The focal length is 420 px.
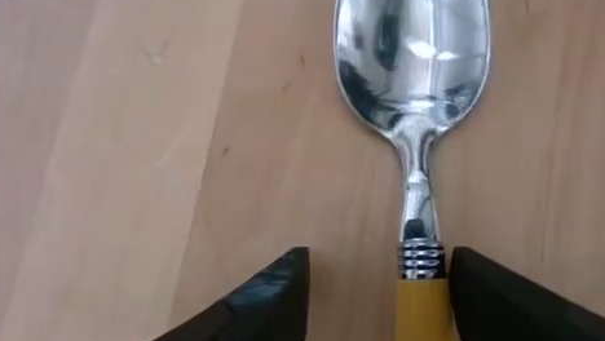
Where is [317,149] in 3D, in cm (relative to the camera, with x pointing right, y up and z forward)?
(0.4, 0.5, 10.6)

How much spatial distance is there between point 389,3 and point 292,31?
0.027m

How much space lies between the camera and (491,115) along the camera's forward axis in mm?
101

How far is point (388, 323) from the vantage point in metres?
0.095

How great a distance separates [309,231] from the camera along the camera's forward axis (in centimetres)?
10.2

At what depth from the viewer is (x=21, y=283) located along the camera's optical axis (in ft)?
0.365

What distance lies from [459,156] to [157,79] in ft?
0.270

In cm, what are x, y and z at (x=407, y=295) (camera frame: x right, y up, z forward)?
(2.4, -2.8, 9.2)

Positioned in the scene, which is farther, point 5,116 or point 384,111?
point 5,116

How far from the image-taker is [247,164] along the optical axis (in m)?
0.109

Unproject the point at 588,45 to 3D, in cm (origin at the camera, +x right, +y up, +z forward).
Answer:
(7.3, 3.2, 10.2)

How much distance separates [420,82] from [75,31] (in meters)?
0.097

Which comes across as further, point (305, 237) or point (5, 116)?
point (5, 116)

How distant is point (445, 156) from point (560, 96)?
0.033 m

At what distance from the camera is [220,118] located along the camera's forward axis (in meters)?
0.113

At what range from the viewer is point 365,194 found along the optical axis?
0.102 m

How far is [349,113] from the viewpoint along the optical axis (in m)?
0.107

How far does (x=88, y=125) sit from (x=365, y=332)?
0.297ft

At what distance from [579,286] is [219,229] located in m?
0.087

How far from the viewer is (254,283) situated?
0.083 metres
